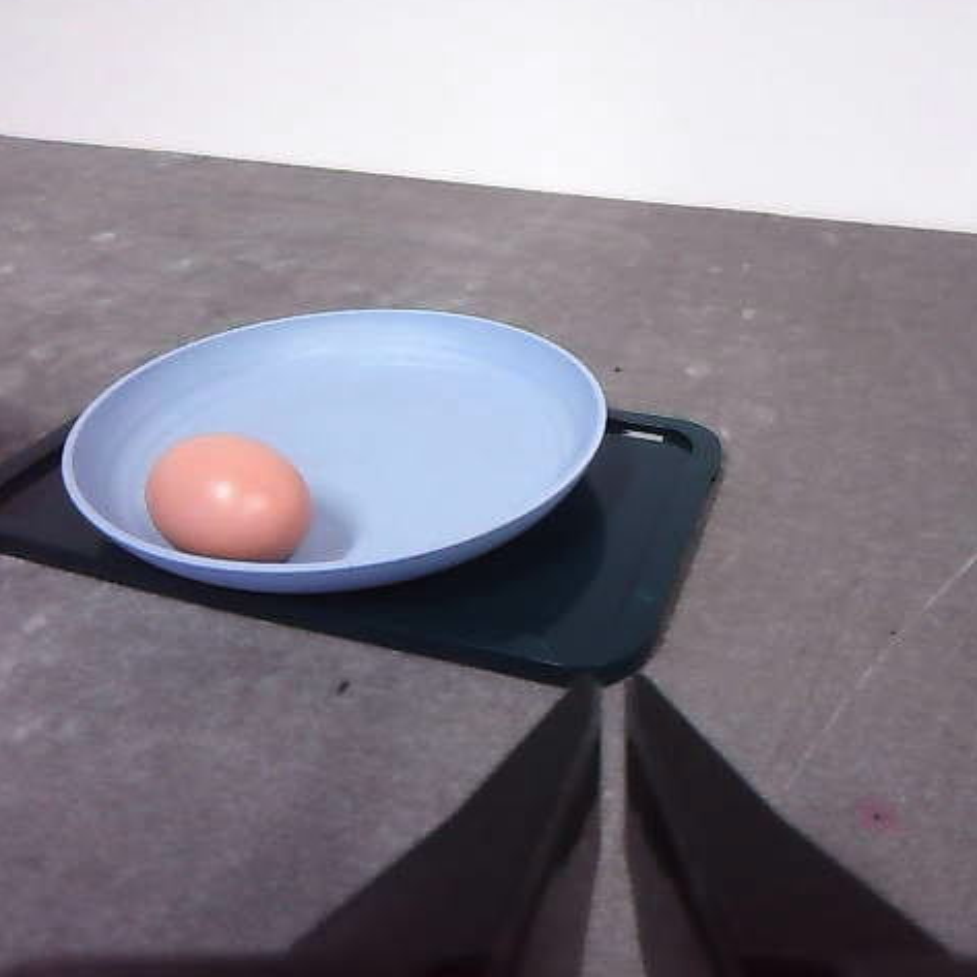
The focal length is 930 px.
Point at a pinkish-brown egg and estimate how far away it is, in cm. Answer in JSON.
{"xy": [230, 500], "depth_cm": 29.6}
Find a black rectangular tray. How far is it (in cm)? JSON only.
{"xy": [612, 585], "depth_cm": 32.5}
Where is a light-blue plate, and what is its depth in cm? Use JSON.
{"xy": [449, 418], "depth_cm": 40.4}
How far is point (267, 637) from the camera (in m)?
0.304
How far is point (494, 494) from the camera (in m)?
0.357
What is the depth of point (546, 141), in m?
0.722
